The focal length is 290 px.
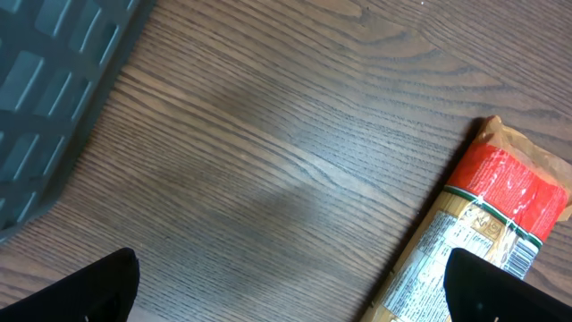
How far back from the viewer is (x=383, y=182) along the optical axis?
0.752 feet

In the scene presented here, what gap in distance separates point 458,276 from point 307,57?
185 millimetres

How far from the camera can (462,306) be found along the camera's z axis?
82mm

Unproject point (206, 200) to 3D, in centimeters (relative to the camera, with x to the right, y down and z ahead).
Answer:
(-6.1, 3.0, 21.9)

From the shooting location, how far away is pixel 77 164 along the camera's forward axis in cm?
21.3

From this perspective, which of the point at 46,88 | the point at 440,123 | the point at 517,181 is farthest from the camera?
the point at 440,123

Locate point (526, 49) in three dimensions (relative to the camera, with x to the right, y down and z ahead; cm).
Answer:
(19.9, -9.3, 23.8)

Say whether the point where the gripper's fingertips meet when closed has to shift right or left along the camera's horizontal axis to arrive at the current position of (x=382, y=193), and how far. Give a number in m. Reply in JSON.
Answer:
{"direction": "right", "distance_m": 0.077}

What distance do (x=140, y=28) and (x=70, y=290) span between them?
0.661ft

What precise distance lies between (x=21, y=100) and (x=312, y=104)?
169mm

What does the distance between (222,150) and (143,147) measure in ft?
0.191

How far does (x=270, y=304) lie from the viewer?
223 millimetres

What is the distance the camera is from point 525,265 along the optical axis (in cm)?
20.9

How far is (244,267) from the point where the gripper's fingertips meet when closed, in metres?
0.139

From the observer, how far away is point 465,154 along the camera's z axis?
0.223 meters

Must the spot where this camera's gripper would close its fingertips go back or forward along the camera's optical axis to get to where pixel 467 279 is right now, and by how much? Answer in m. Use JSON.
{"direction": "back", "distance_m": 0.017}

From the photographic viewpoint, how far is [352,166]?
22.7cm

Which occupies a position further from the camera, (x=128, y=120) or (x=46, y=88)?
(x=128, y=120)

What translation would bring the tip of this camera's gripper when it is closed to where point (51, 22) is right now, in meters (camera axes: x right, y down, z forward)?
(-0.097, -0.091, 0.025)

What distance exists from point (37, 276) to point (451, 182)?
31.6cm

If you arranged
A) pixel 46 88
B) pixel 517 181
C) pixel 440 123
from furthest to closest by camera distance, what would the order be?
pixel 440 123, pixel 517 181, pixel 46 88

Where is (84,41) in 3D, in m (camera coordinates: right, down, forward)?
(-0.103, -0.061, 0.145)

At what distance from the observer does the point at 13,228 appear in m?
0.166

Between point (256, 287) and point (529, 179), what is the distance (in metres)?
0.215

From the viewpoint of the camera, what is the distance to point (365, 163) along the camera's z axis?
0.748ft
